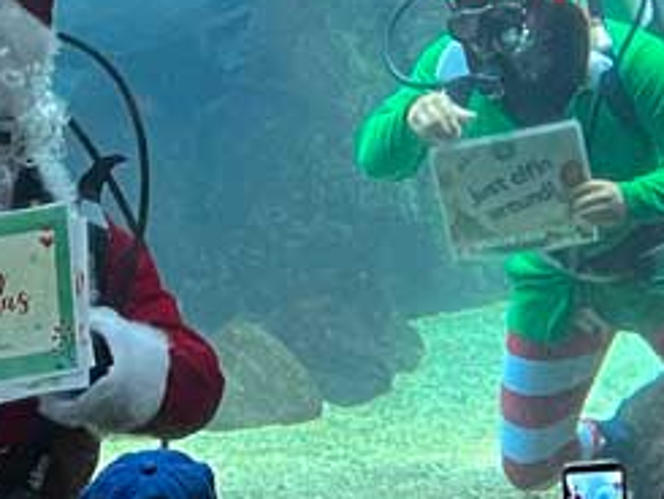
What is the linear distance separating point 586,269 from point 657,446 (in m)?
1.07

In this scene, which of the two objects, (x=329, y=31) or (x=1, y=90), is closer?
(x=1, y=90)

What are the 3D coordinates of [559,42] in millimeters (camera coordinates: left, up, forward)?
(-676, 618, 4664)

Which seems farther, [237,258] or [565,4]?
[237,258]

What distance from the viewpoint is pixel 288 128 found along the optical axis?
1071 cm

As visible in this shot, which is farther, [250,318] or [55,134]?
[250,318]

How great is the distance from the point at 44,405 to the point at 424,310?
9.24 metres

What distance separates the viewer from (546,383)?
16.7ft

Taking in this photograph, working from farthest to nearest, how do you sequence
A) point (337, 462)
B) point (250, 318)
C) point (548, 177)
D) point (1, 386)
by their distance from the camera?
point (250, 318)
point (337, 462)
point (548, 177)
point (1, 386)

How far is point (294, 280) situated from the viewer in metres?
10.5

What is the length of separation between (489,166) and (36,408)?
2.00 metres

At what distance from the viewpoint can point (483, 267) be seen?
12.3 metres

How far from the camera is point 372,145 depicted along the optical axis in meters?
5.02

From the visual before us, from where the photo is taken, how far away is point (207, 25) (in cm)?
924

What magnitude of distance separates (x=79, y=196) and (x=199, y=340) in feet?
1.15

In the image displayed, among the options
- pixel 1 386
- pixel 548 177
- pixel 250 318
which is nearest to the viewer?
pixel 1 386

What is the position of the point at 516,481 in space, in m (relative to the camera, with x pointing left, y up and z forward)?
(-0.61, -0.77, 5.30)

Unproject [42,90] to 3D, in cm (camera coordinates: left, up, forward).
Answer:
(56, 30, 297)

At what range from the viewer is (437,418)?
8278 mm

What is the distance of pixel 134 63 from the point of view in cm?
922

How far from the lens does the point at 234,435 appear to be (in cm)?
770

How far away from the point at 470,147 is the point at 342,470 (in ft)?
8.06

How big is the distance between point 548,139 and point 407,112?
56cm
